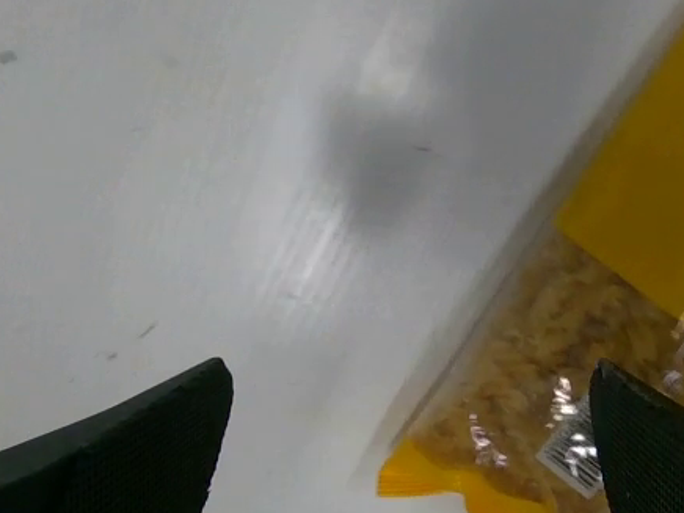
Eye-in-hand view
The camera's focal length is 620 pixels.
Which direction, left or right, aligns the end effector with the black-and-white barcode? right
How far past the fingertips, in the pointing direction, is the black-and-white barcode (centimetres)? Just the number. 1.9
